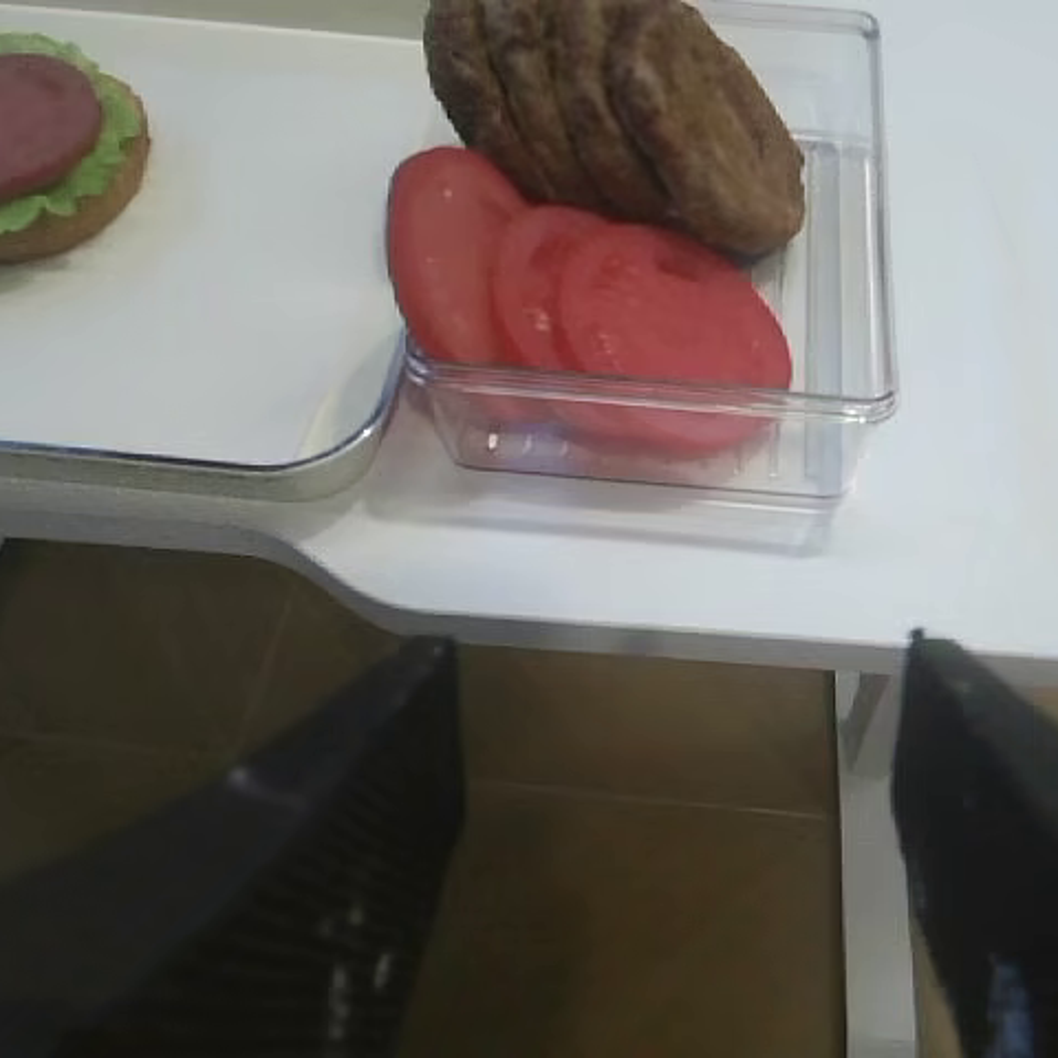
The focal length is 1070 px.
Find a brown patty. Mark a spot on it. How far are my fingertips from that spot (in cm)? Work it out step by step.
Where the fingertips would meet: pixel (682, 715), depth ≈ 12.2 cm
Brown patty: pixel (468, 87), depth ≈ 32.4 cm
Ahead = object depth − fingertip depth = 32.4 − 12.2 = 20.2 cm
Right of the fingertips ≈ -6.5 cm
Down from the fingertips ≈ -14.8 cm
Total distance = √(ahead² + right² + down²) = √(20.2² + (-6.5)² + (-14.8)²) = 25.9 cm
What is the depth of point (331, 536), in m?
0.308
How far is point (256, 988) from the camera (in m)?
0.069
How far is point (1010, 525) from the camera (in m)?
0.325
